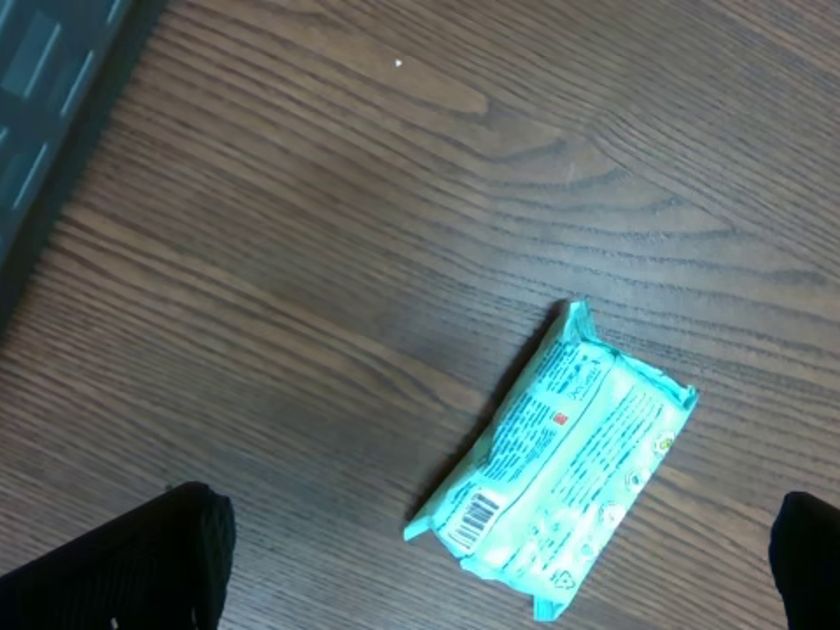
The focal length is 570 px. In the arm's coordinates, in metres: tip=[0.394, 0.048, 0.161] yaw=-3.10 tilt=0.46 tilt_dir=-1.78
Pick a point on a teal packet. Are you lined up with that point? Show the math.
Teal packet: at (527, 506)
Spot straight below the gripper: (448, 386)
Offset right in the image ≈ 0.033 m
Offset up in the image ≈ -0.049 m
Image right, in the arm's axes = (cos(yaw), sin(yaw)) = (cos(-3.10), sin(-3.10)) = (-0.999, -0.042)
Image up, in the arm's axes = (-sin(yaw), cos(yaw)) = (0.042, -0.999)
Move = offset right × image right + offset up × image up = 0.033 × (-0.999, -0.042) + (-0.049) × (0.042, -0.999) = (-0.035, 0.048) m
Target = tip + move = (0.394, 0.048) + (-0.035, 0.048) = (0.359, 0.096) m
Length of the move = √((-0.035)² + 0.048²) = 0.059 m
Lined up (within 0.02 m)? 0.059 ≥ 0.02, so no
